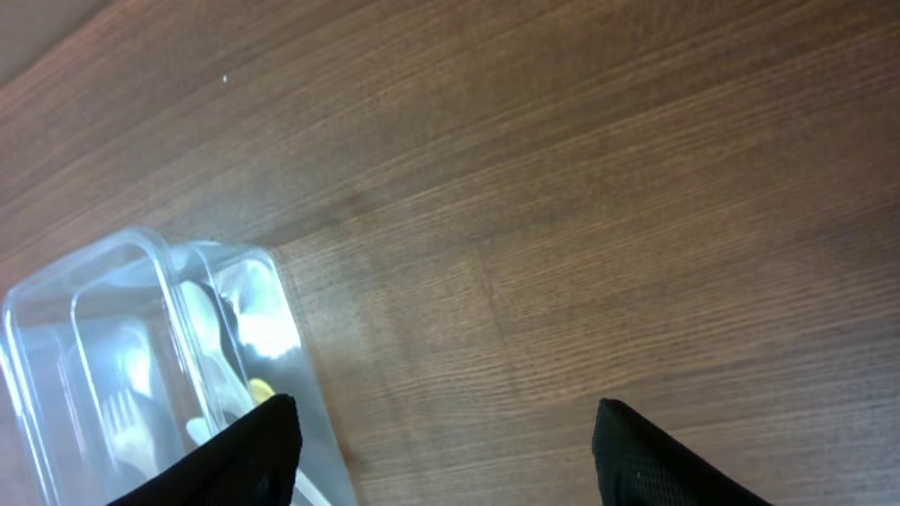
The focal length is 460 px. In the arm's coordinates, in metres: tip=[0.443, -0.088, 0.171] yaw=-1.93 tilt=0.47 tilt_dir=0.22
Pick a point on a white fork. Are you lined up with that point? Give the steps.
White fork: at (130, 436)
Going straight down, the gripper lands at: (529, 300)
Gap right in the picture ~ -0.320 m
Gap up in the picture ~ -0.127 m
Picture right, in the arm's axes = (cos(yaw), sin(yaw)) = (cos(-1.93), sin(-1.93)) = (-0.352, -0.936)
Picture up, in the arm's axes = (-sin(yaw), cos(yaw)) = (0.936, -0.352)
Move = gap right * picture right + gap up * picture up = -0.320 * (-0.352, -0.936) + (-0.127) * (0.936, -0.352) = (-0.006, 0.344) m
Target = tip + move = (0.443, -0.088) + (-0.006, 0.344) = (0.437, 0.256) m
Distance to move = sqrt((-0.006)**2 + 0.344**2) = 0.344 m
Lined up (within 0.02 m)? 0.344 >= 0.02, so no
